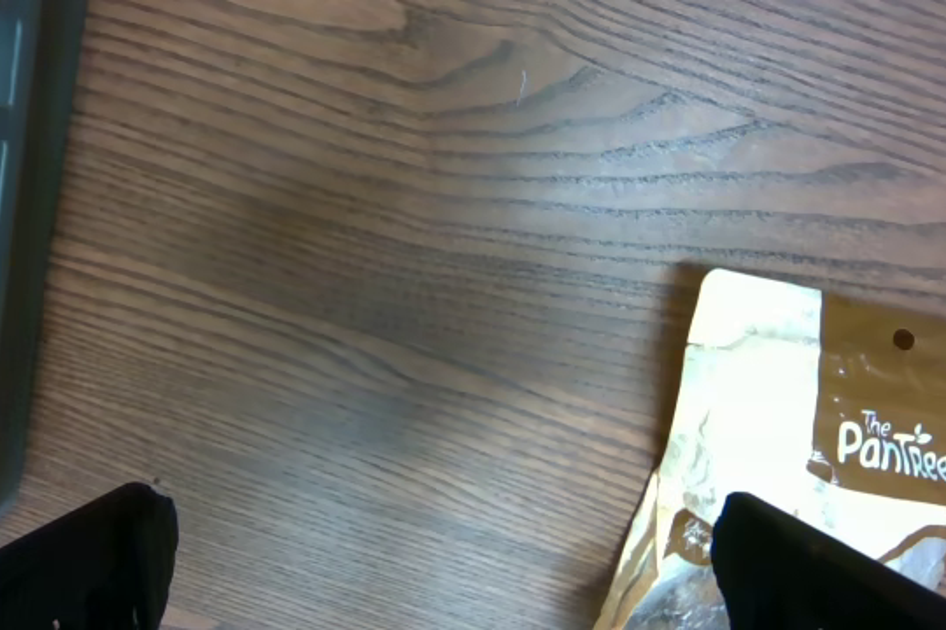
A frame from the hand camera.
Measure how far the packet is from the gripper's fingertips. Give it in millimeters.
166
